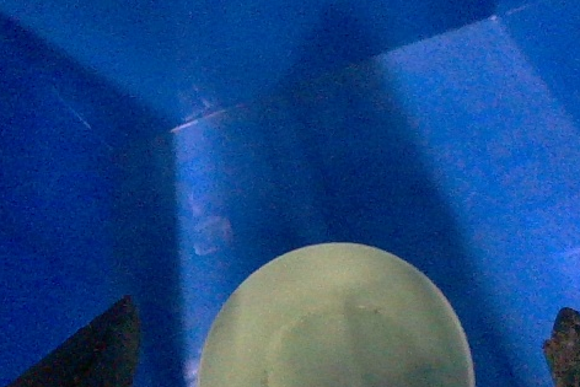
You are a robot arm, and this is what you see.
the bowl vertical alignment error from the gripper axis, hand camera (mm; positive means up) ... -134
